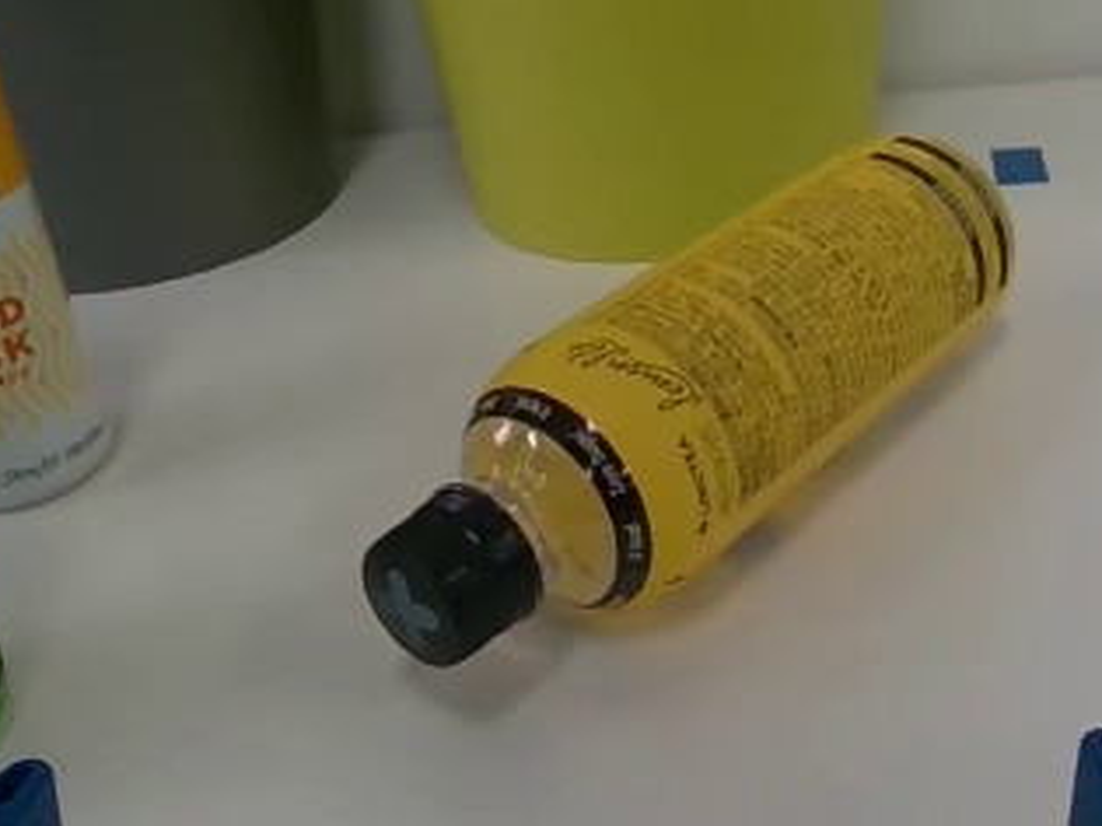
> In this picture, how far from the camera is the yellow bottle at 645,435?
~28.2 centimetres
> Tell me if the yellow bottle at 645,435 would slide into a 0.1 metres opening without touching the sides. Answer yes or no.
yes
